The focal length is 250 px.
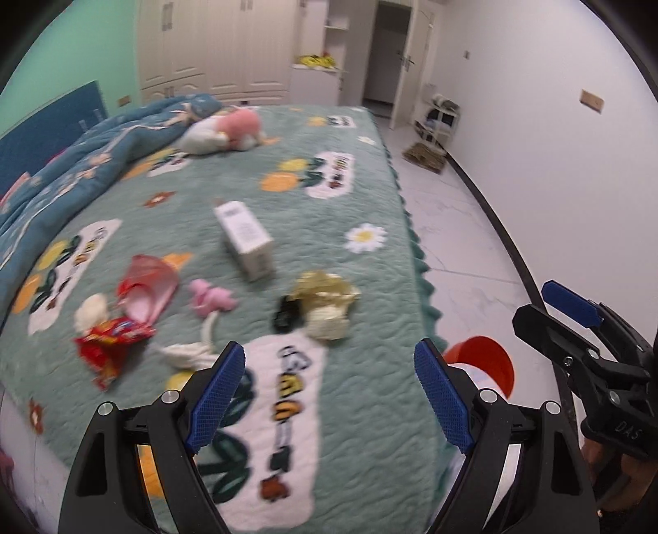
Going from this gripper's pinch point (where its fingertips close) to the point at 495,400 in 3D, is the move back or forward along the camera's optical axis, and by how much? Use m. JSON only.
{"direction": "back", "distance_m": 0.064}

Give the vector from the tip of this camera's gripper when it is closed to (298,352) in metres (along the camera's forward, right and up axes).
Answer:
(0.145, -0.033, -0.044)

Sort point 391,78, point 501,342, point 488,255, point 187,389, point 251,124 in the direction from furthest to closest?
point 391,78
point 488,255
point 501,342
point 251,124
point 187,389

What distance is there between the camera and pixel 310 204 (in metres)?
0.46

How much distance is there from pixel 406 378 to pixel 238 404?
18.0cm

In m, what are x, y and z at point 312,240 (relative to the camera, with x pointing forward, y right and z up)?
(0.400, -0.024, 0.068)

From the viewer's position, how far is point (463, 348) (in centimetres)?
62.2

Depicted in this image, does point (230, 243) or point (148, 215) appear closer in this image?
point (230, 243)

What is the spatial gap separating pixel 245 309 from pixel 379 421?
0.696 ft

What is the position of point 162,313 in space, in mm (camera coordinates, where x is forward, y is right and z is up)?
(301, -233, -43)

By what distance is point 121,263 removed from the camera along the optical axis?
13.90 inches

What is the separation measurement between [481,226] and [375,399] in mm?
1663

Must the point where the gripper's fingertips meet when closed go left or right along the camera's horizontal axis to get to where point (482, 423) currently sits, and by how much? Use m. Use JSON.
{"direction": "right", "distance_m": 0.051}

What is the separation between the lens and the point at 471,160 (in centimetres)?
177.2

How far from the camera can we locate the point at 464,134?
72.46 inches

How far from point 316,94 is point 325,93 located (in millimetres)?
84

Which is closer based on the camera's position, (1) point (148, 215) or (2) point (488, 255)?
(1) point (148, 215)

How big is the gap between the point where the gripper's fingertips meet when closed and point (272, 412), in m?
0.15

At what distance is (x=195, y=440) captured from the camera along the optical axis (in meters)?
0.06

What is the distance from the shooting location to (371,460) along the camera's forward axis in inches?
7.69

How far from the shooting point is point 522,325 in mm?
96

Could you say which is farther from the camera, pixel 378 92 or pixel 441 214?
pixel 378 92

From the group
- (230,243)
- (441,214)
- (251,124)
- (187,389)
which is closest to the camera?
(187,389)

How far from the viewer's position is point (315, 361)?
0.888ft

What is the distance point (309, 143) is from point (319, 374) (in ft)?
2.22

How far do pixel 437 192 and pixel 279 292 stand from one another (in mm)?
1725

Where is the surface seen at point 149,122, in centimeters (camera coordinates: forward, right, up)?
(72.4, -77.3, 69.6)
